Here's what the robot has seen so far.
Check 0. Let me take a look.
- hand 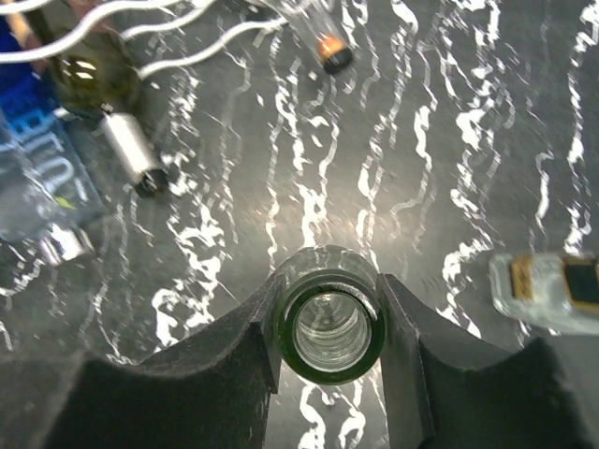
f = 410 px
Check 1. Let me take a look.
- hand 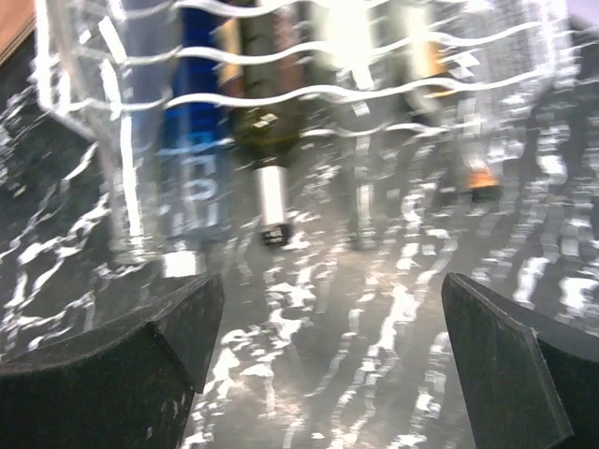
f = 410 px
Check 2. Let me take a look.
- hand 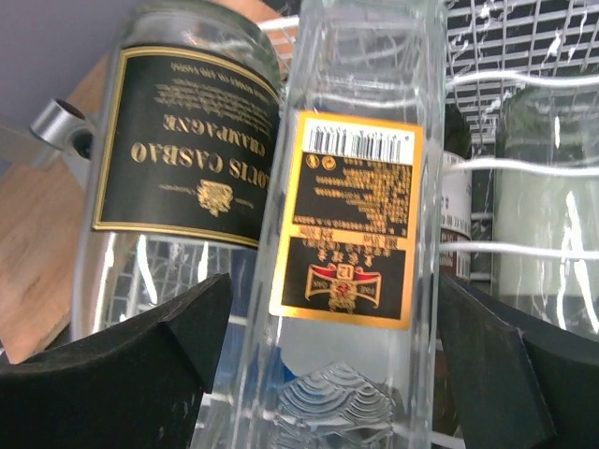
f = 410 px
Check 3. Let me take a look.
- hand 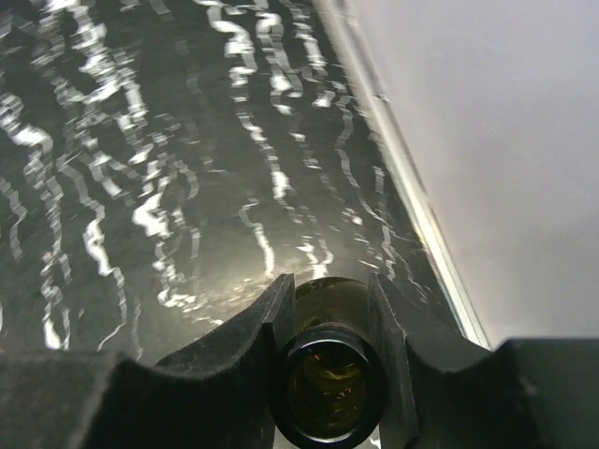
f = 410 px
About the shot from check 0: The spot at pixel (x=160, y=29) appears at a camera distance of 414 mm.
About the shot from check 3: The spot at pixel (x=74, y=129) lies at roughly 412 mm from the camera.
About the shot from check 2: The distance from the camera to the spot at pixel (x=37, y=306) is 437 mm.
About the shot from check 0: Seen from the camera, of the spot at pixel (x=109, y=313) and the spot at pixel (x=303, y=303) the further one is the spot at pixel (x=109, y=313).
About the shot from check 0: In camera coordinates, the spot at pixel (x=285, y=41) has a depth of 418 mm.
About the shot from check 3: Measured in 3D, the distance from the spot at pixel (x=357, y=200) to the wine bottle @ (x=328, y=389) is 317 mm.
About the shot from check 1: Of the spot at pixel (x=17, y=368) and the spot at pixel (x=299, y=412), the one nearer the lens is the spot at pixel (x=17, y=368).
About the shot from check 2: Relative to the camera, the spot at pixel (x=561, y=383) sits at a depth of 61 mm.
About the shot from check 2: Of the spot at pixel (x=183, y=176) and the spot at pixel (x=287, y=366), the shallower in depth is the spot at pixel (x=287, y=366).
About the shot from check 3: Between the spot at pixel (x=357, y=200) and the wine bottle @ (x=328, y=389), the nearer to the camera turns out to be the wine bottle @ (x=328, y=389).
